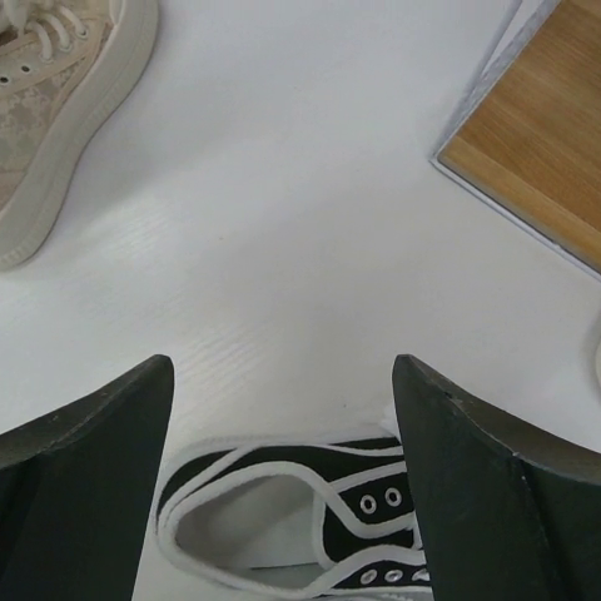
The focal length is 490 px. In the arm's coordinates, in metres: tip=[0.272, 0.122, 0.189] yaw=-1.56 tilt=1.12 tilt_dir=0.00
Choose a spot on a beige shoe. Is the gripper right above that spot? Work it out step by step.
Beige shoe: at (53, 65)
Where the gripper would land: (278, 401)
Gap right in the image ≈ -0.143 m
Gap up in the image ≈ 0.203 m
Image right, in the arm's axes = (cos(yaw), sin(yaw)) = (cos(-1.56), sin(-1.56)) = (0.011, -1.000)
Image up, in the arm's axes = (-sin(yaw), cos(yaw)) = (1.000, 0.011)
Move = gap right × image right + gap up × image up = -0.143 × (0.011, -1.000) + 0.203 × (1.000, 0.011) = (0.201, 0.145) m
Target = tip + move = (0.272, 0.122) + (0.201, 0.145) = (0.473, 0.267) m
Length of the move = √(0.201² + 0.145²) = 0.248 m
Lined up (within 0.02 m)? 0.248 ≥ 0.02, so no
